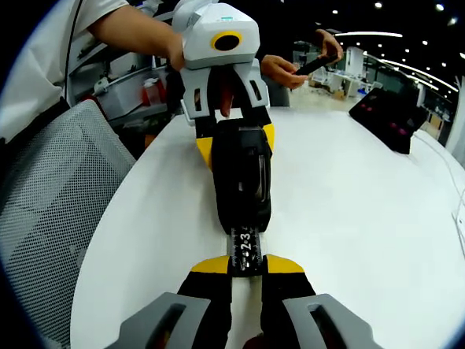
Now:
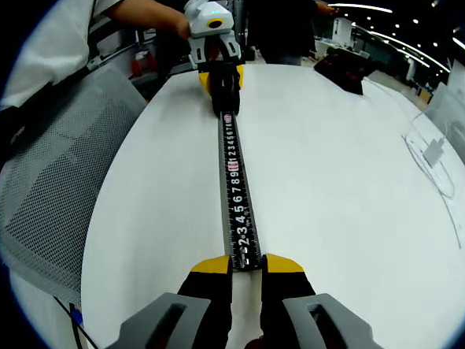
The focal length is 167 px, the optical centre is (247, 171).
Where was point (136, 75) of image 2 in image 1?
[145, 104]
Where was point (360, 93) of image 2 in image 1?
[407, 152]
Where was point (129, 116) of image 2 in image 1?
[107, 182]
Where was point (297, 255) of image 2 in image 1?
out of view
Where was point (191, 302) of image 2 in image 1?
on the gripper
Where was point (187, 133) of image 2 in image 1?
[172, 262]
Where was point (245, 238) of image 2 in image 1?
moved
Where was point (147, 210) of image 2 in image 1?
out of view
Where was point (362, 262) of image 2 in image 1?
out of view
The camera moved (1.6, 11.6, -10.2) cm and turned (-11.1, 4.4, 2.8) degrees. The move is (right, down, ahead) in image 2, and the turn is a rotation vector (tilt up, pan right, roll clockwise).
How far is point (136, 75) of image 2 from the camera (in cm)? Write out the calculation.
Match in image 1: (145, 104)
Lens distortion: too large to triangulate
Depth: about 90.2 cm
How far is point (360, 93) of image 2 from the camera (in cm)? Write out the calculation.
Match in image 1: (407, 152)
Lens distortion: too large to triangulate
Depth: about 36.2 cm
